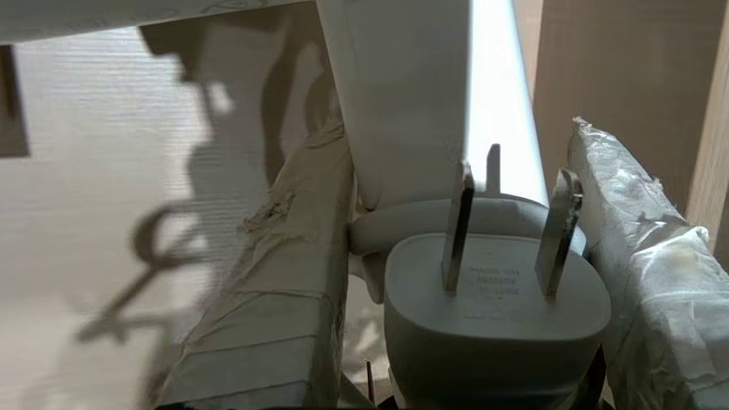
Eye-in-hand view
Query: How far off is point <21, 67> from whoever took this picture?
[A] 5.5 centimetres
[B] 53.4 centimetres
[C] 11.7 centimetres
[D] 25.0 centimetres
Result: D
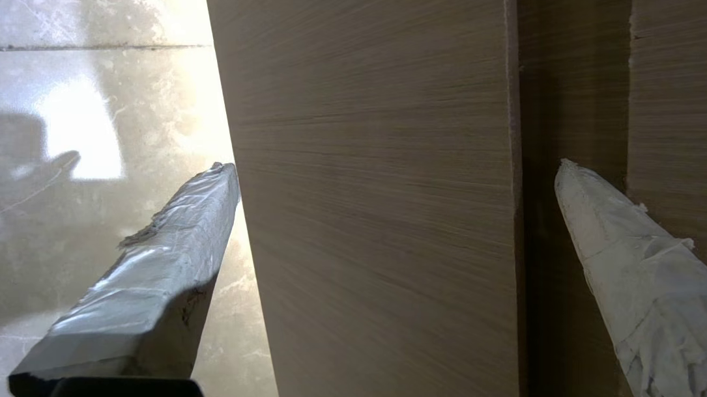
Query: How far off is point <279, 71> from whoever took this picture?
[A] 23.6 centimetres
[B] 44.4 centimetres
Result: A
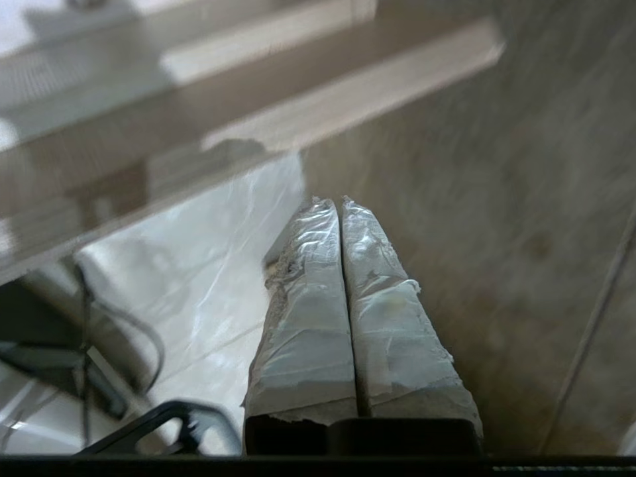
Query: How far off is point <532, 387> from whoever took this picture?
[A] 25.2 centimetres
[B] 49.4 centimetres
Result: B
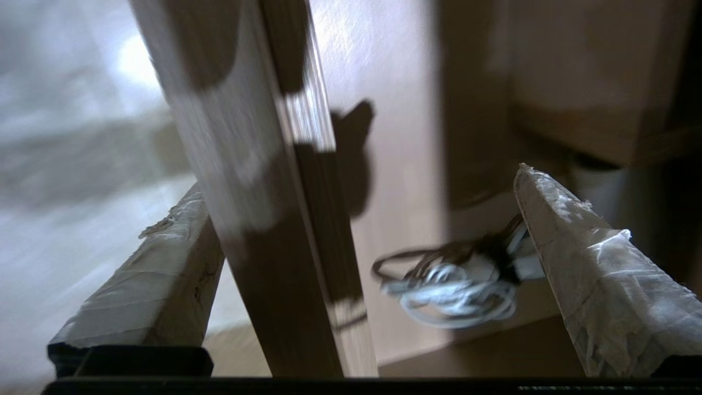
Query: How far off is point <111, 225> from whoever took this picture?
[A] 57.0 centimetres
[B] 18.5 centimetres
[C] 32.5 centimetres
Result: A
